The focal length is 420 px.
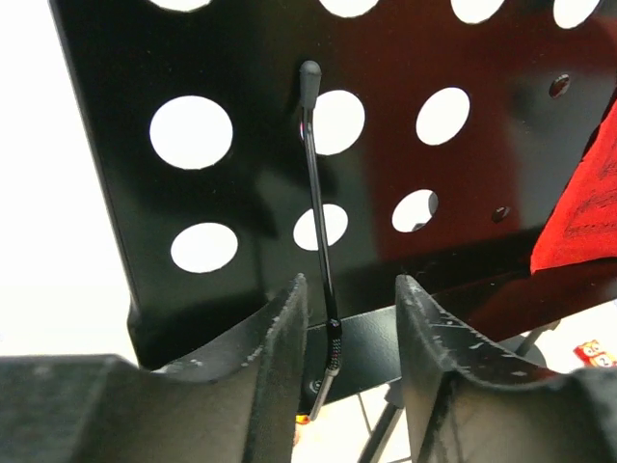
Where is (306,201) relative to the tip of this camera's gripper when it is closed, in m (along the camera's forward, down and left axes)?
(0.002, -0.030, 0.016)

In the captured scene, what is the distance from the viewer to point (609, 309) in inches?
31.01

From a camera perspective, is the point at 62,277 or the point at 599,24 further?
the point at 62,277

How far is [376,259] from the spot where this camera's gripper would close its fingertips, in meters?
0.040

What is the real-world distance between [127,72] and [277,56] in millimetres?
38

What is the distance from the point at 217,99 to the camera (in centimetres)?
11.7

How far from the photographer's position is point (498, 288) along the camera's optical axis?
8.93 inches

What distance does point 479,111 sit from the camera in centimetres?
15.1

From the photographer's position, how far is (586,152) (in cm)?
18.8

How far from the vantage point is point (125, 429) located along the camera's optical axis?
41mm

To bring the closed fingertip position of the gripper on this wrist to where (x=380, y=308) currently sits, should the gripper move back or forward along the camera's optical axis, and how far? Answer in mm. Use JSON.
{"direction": "forward", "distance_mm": 60}

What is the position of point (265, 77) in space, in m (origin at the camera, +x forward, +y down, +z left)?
(0.118, -0.043, 0.012)

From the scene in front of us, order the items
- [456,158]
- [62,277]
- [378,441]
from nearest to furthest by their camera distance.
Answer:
[456,158]
[378,441]
[62,277]

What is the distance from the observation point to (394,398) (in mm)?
374

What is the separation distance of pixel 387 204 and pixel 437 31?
2.61 inches

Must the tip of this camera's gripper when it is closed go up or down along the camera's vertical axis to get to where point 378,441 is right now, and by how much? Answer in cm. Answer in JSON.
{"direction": "down", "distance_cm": 18.0}

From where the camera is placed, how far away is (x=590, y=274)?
0.243 metres

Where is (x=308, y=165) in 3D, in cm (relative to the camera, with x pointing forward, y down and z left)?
(13.4, -2.1, 0.0)

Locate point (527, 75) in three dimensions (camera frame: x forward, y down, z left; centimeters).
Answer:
(14.8, -5.9, -8.2)

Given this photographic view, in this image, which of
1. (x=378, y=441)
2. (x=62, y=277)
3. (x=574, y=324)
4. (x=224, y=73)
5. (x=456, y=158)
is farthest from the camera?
(x=574, y=324)

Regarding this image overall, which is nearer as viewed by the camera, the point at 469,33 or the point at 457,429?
the point at 457,429

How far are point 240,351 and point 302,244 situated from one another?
0.270ft

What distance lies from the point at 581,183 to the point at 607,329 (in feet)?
2.428

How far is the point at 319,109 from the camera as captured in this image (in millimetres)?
129

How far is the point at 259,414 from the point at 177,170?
77 millimetres

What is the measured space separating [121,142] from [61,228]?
57.8 centimetres

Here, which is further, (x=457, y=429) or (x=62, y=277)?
(x=62, y=277)
